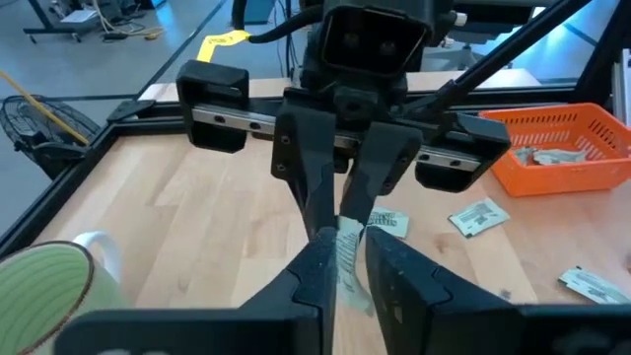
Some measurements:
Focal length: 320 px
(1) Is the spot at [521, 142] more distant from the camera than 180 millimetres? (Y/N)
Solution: Y.
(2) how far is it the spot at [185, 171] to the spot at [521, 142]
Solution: 464 millimetres.
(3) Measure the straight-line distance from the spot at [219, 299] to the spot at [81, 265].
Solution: 119 millimetres.
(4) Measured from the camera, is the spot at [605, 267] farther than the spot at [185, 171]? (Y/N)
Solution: N.
